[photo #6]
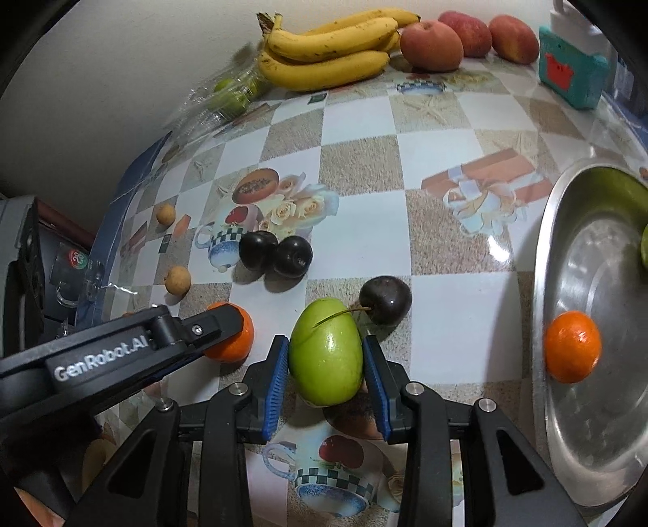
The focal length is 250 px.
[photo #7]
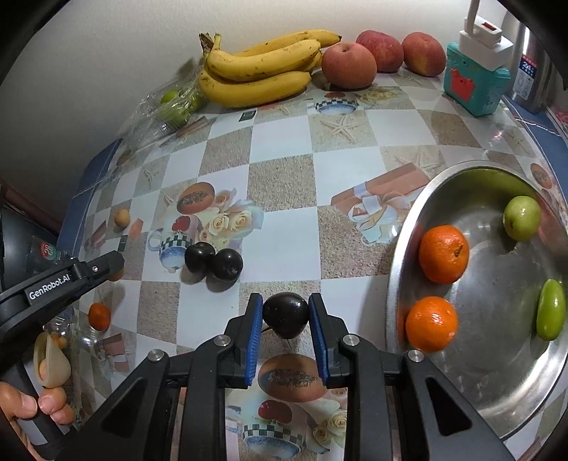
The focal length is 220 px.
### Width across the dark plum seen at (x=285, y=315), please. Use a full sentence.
Measured across, the dark plum seen at (x=285, y=315) comes to 27 mm.

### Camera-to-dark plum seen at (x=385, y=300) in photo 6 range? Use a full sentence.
Along the camera's viewing axis, the dark plum seen at (x=385, y=300) in photo 6 is 120 mm out.

